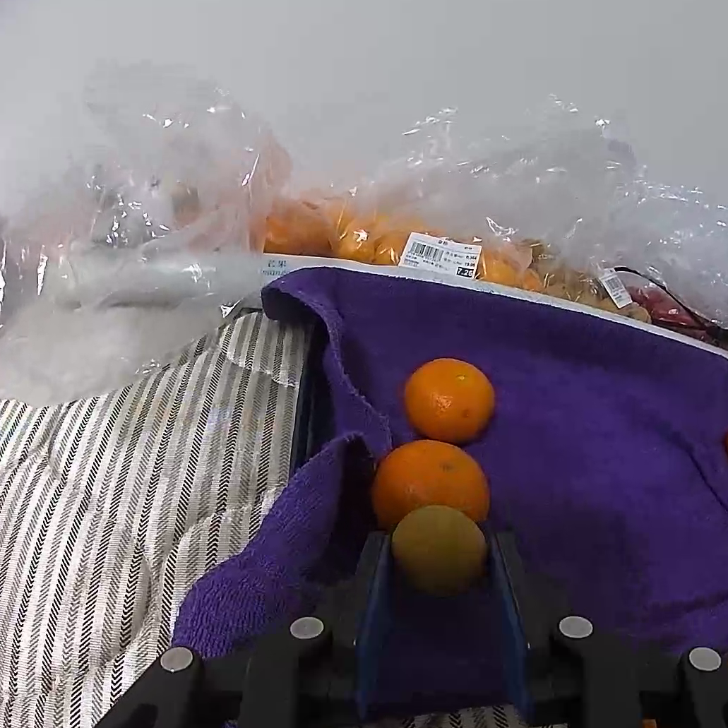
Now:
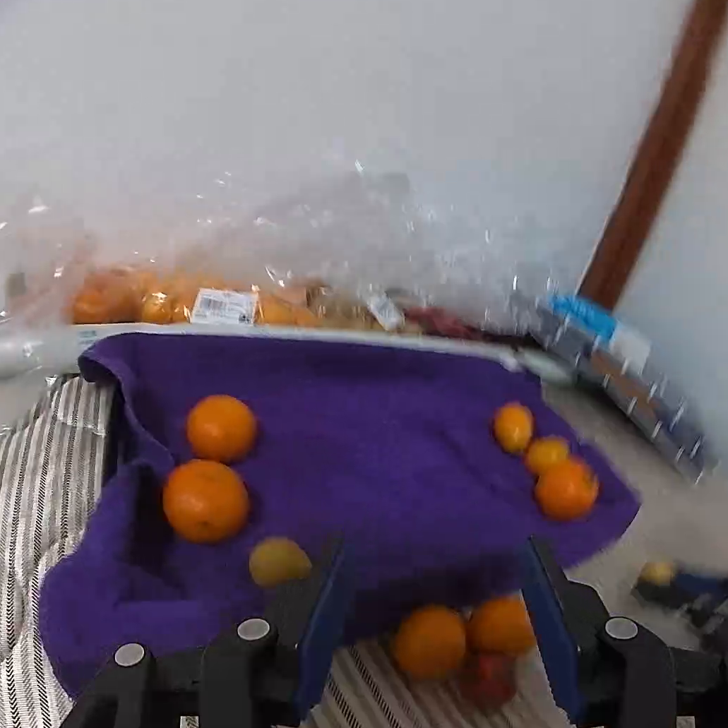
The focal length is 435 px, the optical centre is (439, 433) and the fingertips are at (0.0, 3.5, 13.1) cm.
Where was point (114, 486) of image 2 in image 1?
[314, 467]
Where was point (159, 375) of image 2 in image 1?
[367, 322]
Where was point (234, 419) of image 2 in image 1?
[471, 390]
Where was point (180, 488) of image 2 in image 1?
[405, 475]
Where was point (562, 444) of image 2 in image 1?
out of view
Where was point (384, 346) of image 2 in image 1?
[622, 326]
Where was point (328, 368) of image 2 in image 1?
[561, 345]
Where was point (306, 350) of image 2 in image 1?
[538, 318]
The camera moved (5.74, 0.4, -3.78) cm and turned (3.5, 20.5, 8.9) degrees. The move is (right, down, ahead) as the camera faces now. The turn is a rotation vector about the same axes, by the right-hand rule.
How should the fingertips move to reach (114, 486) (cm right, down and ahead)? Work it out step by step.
In image 1: (314, 467)
Lens distortion: too large to triangulate
Depth ≈ 14.0 cm
Right of the camera ≈ -13.3 cm
Down from the camera ≈ 2.1 cm
Offset = (right, down, depth) - fingertips = (-13.3, 2.1, 14.0) - (0.0, 3.5, 13.1) = (-13.3, -1.4, 0.9) cm
Between the fingers? no
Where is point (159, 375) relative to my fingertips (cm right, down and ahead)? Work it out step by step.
In image 1: (367, 322)
Lens distortion: too large to triangulate
Depth ≈ 24.3 cm
Right of the camera ≈ -18.5 cm
Down from the camera ≈ -3.9 cm
Offset = (right, down, depth) - fingertips = (-18.5, -3.9, 24.3) - (0.0, 3.5, 13.1) = (-18.5, -7.4, 11.2) cm
Between the fingers? no
